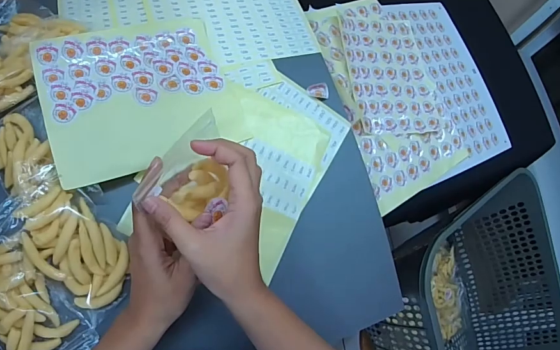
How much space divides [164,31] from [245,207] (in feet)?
0.848

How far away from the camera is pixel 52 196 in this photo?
321 millimetres

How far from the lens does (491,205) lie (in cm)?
89.5

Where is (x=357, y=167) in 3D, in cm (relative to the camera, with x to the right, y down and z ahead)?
(9.3, -0.8, 46.9)

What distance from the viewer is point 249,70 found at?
18.18 inches

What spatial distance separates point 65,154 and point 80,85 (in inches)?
3.12

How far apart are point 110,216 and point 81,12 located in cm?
26.7

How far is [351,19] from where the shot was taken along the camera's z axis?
0.632 metres

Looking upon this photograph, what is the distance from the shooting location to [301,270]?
418mm

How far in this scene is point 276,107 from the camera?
0.460 metres

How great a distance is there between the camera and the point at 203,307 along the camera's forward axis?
0.373 metres

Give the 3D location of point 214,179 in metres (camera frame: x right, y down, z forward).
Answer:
(-0.057, 0.004, 0.340)

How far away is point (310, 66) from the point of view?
1.615 ft

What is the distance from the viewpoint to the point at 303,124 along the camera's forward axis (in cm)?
46.2

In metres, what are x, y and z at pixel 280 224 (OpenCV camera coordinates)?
(0.002, 0.053, 0.423)

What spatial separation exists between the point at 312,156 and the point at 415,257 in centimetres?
40.2
